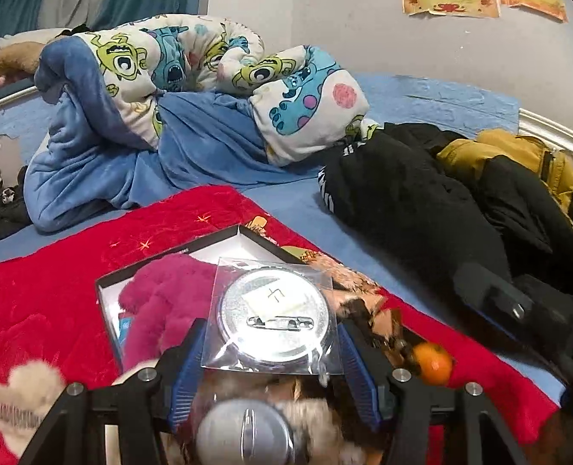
Measured from the camera, the bagged pin badge seen at [274, 318] is 0.113 meters away.
The distance from the camera to the box seen at [212, 247] comes out to 0.338 meters.
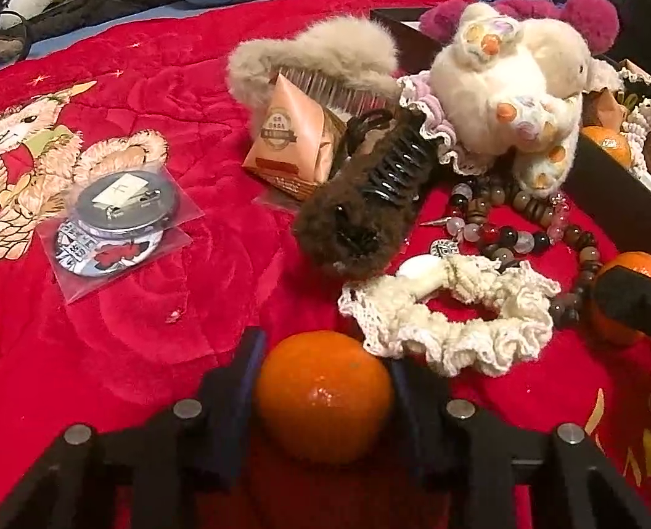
Measured from the camera, the soft red blanket seen at [12, 340] is 0.116 meters away.
The distance from the camera to the point at [526, 166] comes out to 0.162 meters.
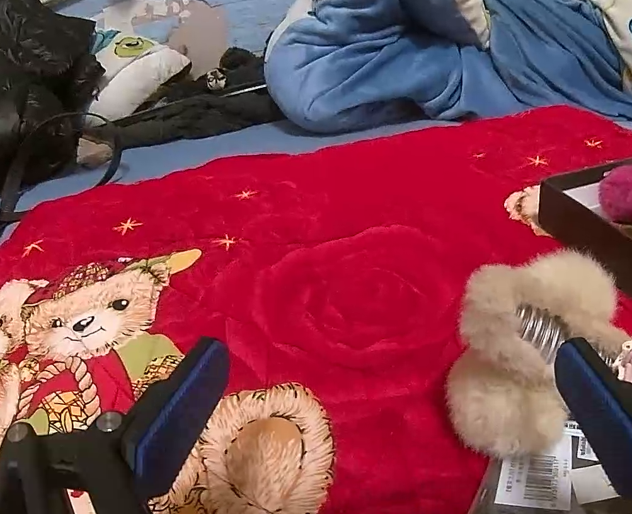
Measured from the camera, the heaped blue quilt seen at [453, 1] is 0.510 meters away.
The distance from the camera to the point at [593, 426] comes out to 0.072 meters.
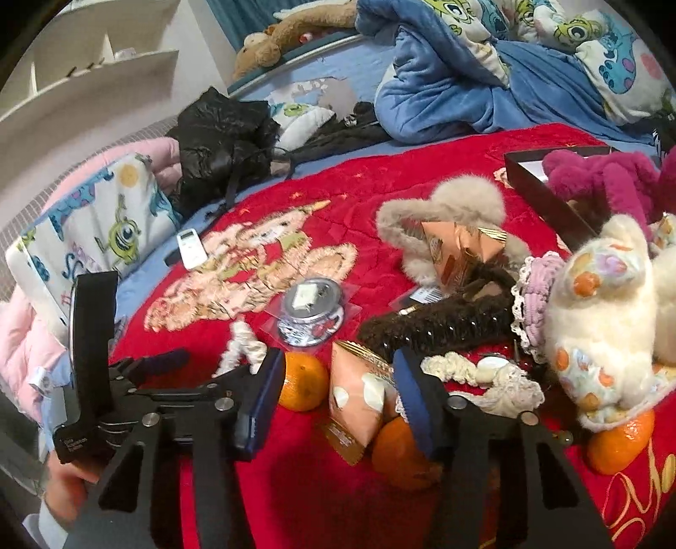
Measured from the camera, the orange seen at [300, 382] is 0.144 meters away.
The distance from the camera to the dark box seen at [542, 188] comes out to 0.174 meters.
